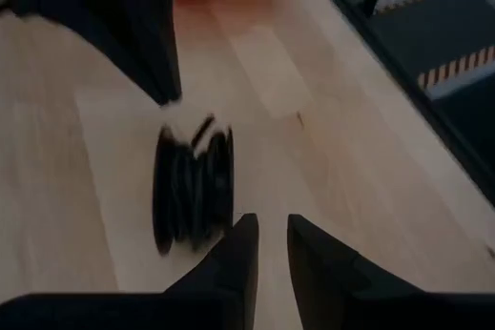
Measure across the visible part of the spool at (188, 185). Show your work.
Real size ≈ 3.6 cm
Edges: (153, 185), (233, 185)
Apparent size = 233 - 153 = 80 px
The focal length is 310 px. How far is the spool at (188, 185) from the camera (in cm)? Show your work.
Distance from the camera = focal length · real size / apparent size = 310 · 3.6 / 80 = 13.9 cm
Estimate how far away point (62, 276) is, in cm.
17.0
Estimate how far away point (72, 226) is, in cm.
18.3
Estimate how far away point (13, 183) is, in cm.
19.2
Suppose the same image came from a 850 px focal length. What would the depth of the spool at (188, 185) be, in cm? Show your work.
Distance from the camera = focal length · real size / apparent size = 850 · 3.6 / 80 = 38.2 cm
